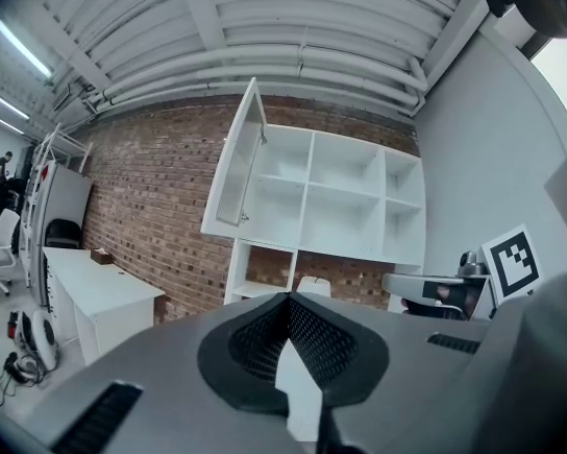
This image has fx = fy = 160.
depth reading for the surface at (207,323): 6.9 cm.
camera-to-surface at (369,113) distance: 114.7 cm.
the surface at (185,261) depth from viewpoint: 102.3 cm.
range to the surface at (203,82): 102.7 cm.
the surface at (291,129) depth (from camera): 79.6 cm.
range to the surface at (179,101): 120.0 cm.
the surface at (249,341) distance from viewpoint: 6.9 cm.
